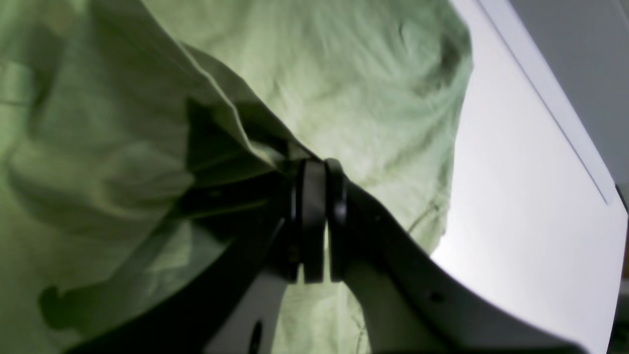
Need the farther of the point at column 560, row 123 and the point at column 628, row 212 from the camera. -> The point at column 628, row 212.
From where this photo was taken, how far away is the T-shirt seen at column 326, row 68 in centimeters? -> Approx. 18.6 centimetres.
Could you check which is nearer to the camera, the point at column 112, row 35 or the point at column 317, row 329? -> The point at column 112, row 35.
